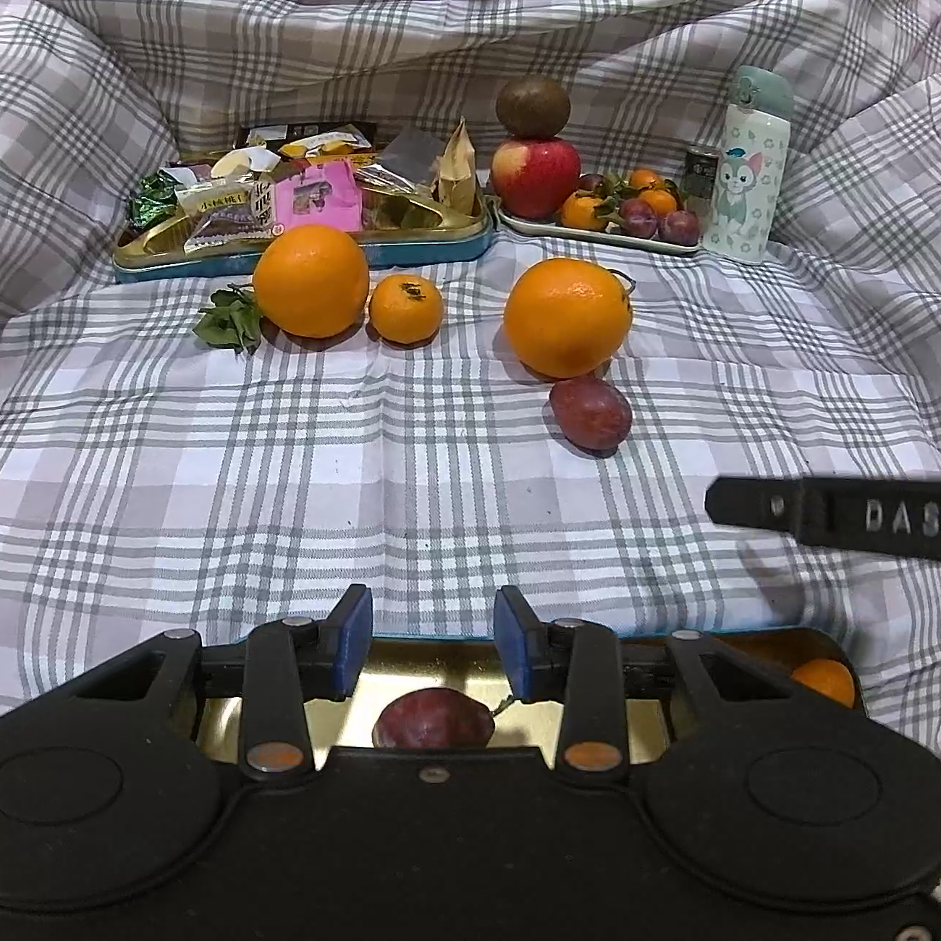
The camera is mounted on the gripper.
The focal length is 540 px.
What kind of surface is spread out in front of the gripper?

A plaid cloth.

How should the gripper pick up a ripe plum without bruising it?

Close the jaws slowly around its middle and squeeze only enough to lift it.

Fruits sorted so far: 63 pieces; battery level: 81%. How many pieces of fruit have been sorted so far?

So far, 63 pieces of fruit have been sorted.

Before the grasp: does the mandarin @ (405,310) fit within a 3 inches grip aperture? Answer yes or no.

yes

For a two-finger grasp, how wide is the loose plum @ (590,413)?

1.8 inches, roughly.

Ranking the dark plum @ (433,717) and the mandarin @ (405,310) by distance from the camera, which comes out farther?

Probably the mandarin.

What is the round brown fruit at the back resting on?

On top of the red apple.

